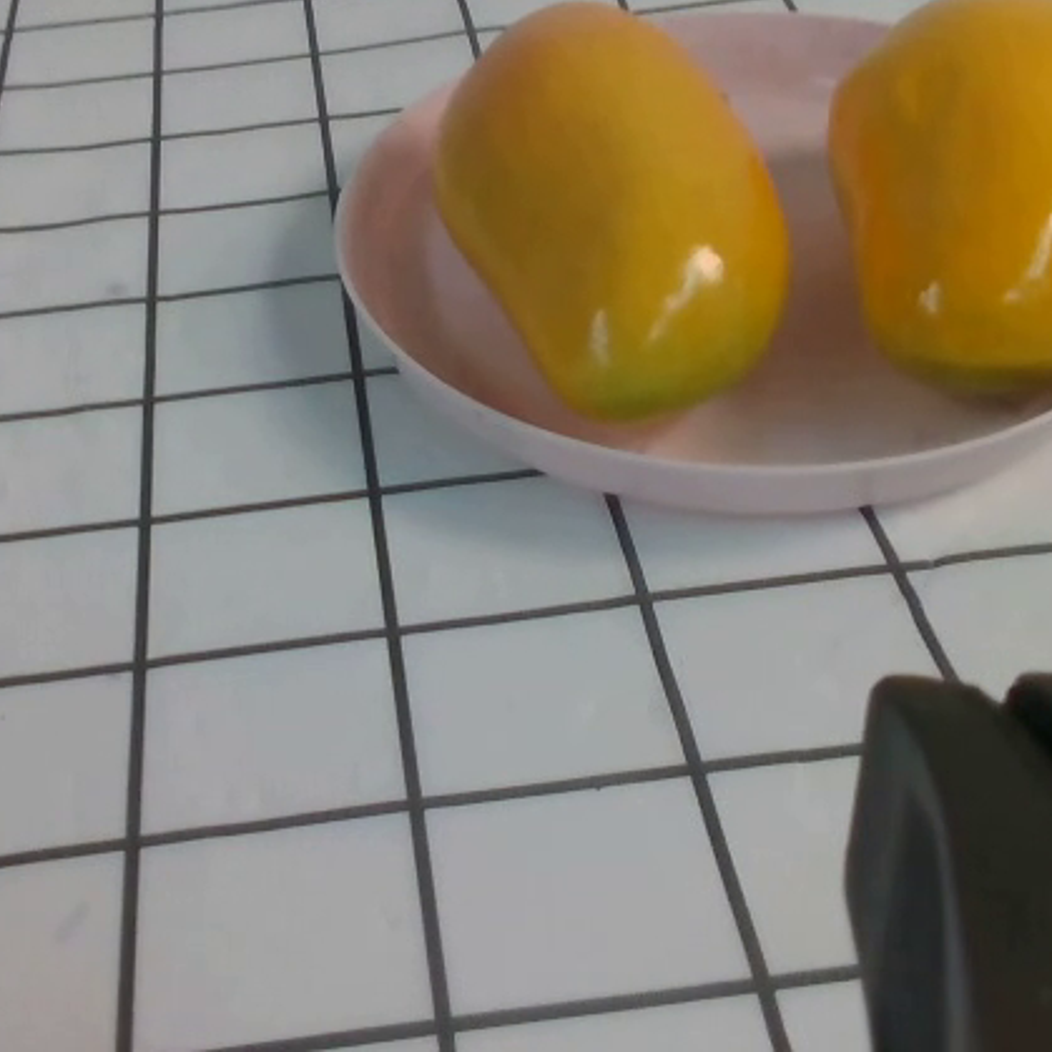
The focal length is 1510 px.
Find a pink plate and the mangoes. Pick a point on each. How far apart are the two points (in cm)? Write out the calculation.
Pink plate: pixel (734, 463), depth ≈ 30.5 cm
Mangoes: pixel (608, 204), depth ≈ 29.8 cm
Offset in the image plane ≈ 5.7 cm
Depth offset = 30.5 - 29.8 = 0.7 cm
Total distance = √(offset in the image plane² + depth offset²) = √(5.7² + 0.7²) = 5.7 cm
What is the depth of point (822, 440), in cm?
30.8
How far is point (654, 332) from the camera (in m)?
0.283
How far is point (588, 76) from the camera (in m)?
0.325
